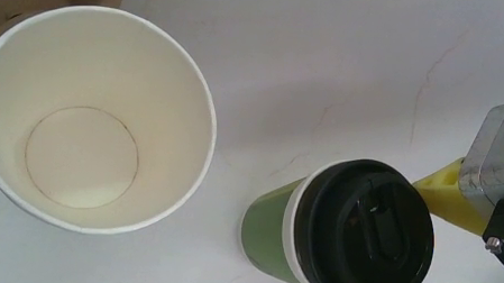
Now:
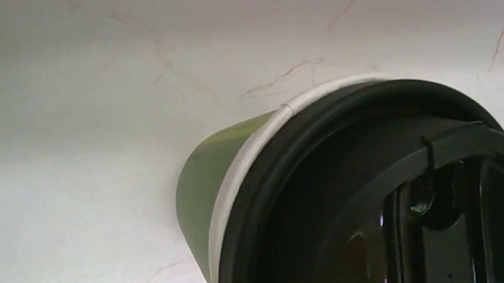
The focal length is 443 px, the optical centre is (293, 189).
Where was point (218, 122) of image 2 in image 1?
[256, 193]
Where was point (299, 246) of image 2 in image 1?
[324, 224]
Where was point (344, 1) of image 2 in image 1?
[317, 119]
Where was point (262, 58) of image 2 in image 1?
[277, 155]
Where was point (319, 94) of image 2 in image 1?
[322, 171]
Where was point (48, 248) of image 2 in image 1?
[174, 270]
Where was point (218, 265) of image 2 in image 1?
[293, 237]
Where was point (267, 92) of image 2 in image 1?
[281, 174]
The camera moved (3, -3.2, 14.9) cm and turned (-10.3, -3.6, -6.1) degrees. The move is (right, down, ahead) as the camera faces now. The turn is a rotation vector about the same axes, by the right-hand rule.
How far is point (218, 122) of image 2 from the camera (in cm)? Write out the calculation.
Match in image 1: (256, 193)
Lens distortion: small
With the camera's turn undone = (256, 193) rotated by (10.3, 3.6, 6.1) degrees = (288, 110)
Shift in x = 288 - 218 = 70 px
Pixels from centre = 288 - 293 = -5 px
Depth = (focal length * move right - pixels from centre * move ahead) / shift = (443 * 3 - (-5) * 14.9) / 70 = (1329 - (-74.5)) / 70 = 1403.5 / 70 = 20.1 cm
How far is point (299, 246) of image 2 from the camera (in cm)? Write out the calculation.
Match in image 1: (324, 224)
Lens distortion: small
With the camera's turn undone = (324, 224) rotated by (10.3, 3.6, 6.1) degrees = (353, 149)
Shift in y = 149 - 246 = -97 px
Pixels from centre = 149 - 189 = -40 px
Depth = (focal length * move down - pixels from centre * move ahead) / shift = (443 * (-3.2) - (-40) * 14.9) / (-97) = (-1417.6 - (-596)) / (-97) = -821.6 / (-97) = 8.5 cm
